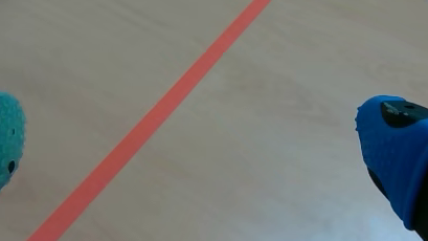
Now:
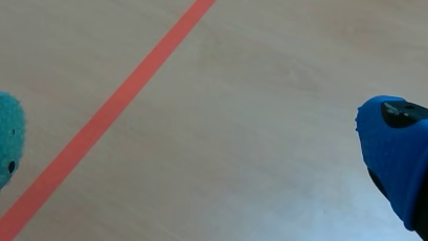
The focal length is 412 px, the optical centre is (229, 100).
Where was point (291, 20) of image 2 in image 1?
[314, 54]
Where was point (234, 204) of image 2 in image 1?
[253, 235]
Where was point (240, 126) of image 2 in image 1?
[261, 157]
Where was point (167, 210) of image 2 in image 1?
[188, 237]
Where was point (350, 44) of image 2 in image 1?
[372, 80]
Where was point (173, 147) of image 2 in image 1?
[195, 175]
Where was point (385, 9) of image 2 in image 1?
[408, 47]
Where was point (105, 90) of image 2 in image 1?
[132, 116]
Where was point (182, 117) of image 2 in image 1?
[205, 146]
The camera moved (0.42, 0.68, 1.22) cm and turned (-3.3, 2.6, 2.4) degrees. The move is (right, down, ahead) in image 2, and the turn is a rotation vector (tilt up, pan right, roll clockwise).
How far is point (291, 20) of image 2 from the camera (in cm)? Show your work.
Match in image 1: (314, 54)
Lens distortion: small
With the camera's turn undone = (314, 54) rotated by (3.3, -2.6, -2.4) degrees = (293, 27)
Disparity in y = 27 − 20 = 7 px, too small to triangulate
Estimated depth ≈ 48.4 cm
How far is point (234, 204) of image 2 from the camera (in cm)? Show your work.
Match in image 1: (253, 235)
Lens distortion: small
With the camera's turn undone = (253, 235) rotated by (3.3, -2.6, -2.4) degrees = (239, 208)
Disparity in x = 239 − 234 = 5 px, too small to triangulate
Estimated depth ≈ 34.0 cm
